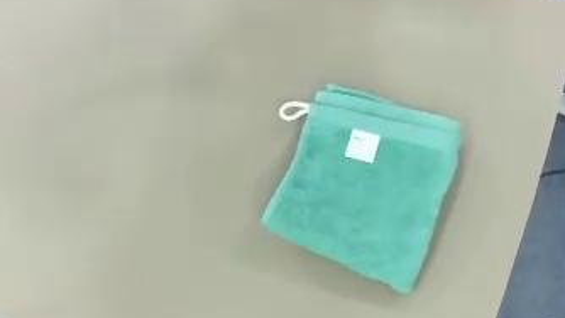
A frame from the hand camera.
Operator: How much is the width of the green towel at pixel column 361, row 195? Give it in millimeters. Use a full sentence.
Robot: The width across the green towel at pixel column 361, row 195 works out to 160 millimeters.
